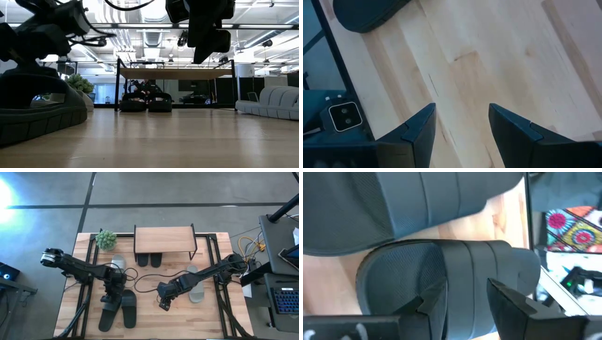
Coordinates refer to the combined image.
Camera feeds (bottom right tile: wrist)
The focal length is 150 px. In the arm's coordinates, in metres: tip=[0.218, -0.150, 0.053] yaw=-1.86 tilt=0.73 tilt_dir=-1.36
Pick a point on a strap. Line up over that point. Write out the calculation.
Strap: pixel (457, 279)
Spot straight below the gripper: (458, 281)
Gap right in the image ≈ 0.000 m
Gap up in the image ≈ 0.001 m
Image right, in the arm's axes = (cos(yaw), sin(yaw)) = (cos(-1.86), sin(-1.86)) = (-0.285, -0.958)
Image up, in the arm's axes = (-sin(yaw), cos(yaw)) = (0.958, -0.285)
Move = gap right × image right + gap up × image up = 0.000 × (-0.285, -0.958) + 0.001 × (0.958, -0.285) = (0.001, 0.000) m
Target = tip + move = (0.218, -0.150) + (0.001, 0.000) = (0.219, -0.150) m
Length of the move = √(0.001² + 0.000²) = 0.001 m
Lined up before moving (within 0.02 m)? 0.001 < 0.02, so yes
